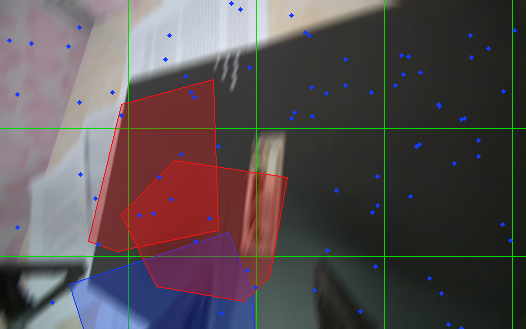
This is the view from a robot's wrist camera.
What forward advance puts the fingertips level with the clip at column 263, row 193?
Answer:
0.079 m.
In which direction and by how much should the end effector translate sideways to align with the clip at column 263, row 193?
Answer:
0.004 m right.
